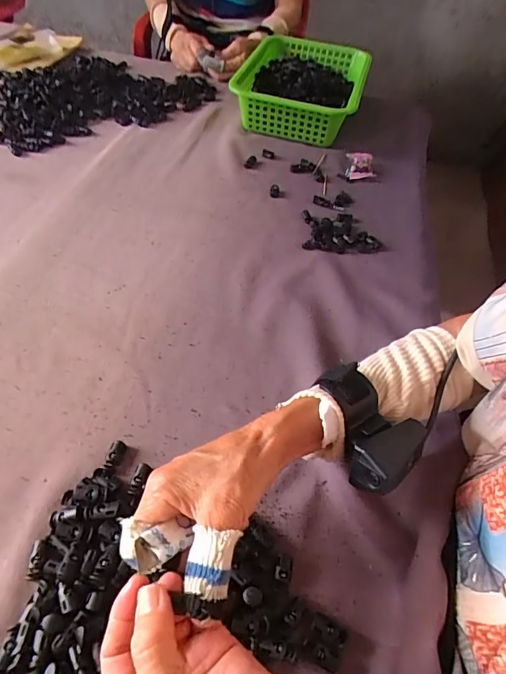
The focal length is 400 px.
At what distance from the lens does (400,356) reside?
33.7 cm

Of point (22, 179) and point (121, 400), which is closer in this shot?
point (121, 400)

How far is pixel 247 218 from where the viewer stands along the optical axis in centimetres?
58.1

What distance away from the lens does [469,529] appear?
0.985 ft

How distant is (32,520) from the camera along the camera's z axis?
0.332 meters

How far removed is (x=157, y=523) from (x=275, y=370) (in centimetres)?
22.3

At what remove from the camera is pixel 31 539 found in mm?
322

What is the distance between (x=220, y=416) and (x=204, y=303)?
0.486 feet

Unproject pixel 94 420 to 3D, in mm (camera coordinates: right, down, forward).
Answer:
(-153, 81, 388)

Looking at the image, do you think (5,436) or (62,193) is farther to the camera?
(62,193)

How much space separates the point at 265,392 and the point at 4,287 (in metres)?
0.332

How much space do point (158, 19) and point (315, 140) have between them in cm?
53.5

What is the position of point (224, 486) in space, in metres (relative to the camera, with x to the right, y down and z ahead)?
(-0.017, 0.089, 0.240)

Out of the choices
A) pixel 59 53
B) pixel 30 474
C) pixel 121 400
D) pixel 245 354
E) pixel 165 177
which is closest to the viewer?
pixel 30 474

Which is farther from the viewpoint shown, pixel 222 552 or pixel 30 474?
pixel 30 474

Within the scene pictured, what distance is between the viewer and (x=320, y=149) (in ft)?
2.403

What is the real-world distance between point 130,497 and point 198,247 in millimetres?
330

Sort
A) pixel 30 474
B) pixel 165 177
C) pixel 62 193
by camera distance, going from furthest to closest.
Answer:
pixel 165 177 → pixel 62 193 → pixel 30 474

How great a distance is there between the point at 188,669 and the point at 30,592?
0.487 feet

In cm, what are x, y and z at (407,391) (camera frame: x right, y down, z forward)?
(12.3, 4.3, 32.0)

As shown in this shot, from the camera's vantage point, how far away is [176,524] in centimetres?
24.8

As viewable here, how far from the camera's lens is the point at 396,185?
27.57 inches

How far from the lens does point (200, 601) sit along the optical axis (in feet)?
0.686
